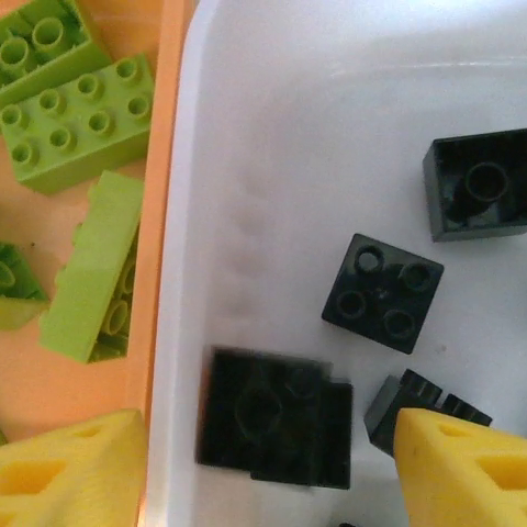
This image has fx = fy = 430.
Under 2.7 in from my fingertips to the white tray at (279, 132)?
no
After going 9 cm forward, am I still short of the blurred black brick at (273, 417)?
no
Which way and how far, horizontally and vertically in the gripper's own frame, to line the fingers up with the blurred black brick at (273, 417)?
0.1 in to the right and 1.3 in down
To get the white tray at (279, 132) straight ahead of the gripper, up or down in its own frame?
up
